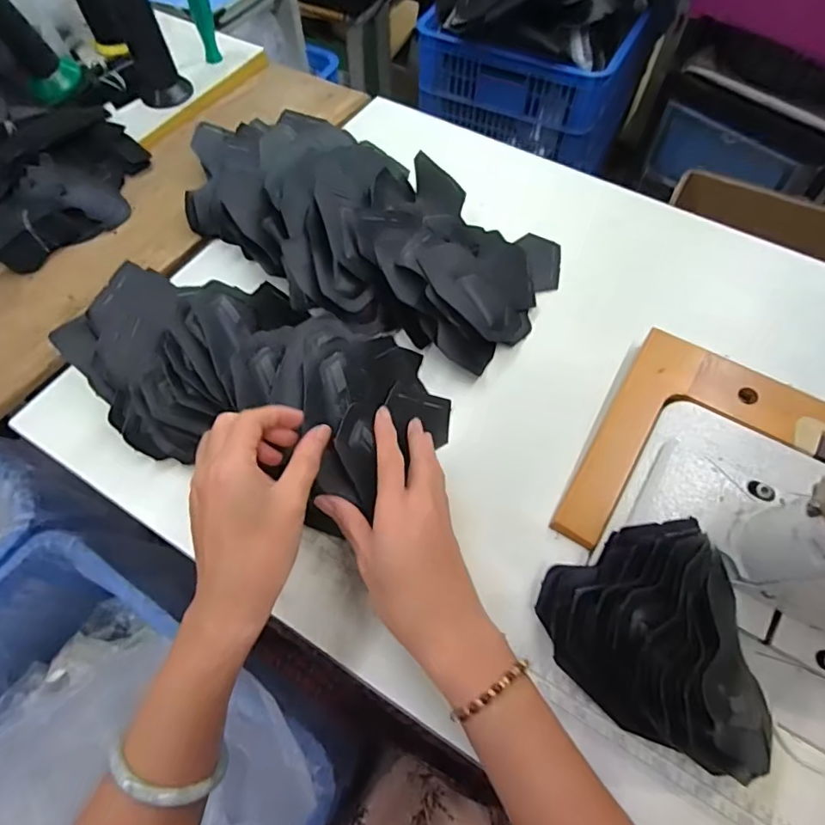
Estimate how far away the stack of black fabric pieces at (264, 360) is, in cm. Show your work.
Edges: (52, 331), (444, 445)
True span ≈ 30.8 cm
Span in pixels = √((444 − 52)² + (445 − 331)²) = 408 px
Focal length ≈ 520 px
Distance = focal length × true span / span in pixels = 520 × 30.8 / 408 = 39.3 cm
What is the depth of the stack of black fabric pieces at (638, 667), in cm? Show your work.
Edges: (642, 523), (744, 784)
True span ≈ 16.5 cm
Span in pixels = √((744 − 642)² + (784 − 523)²) = 280 px
Distance = focal length × true span / span in pixels = 520 × 16.5 / 280 = 30.6 cm
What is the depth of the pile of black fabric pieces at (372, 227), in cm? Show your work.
Edges: (192, 146), (558, 286)
True span ≈ 35.5 cm
Span in pixels = √((558 − 192)² + (286 − 146)²) = 392 px
Distance = focal length × true span / span in pixels = 520 × 35.5 / 392 = 47.1 cm
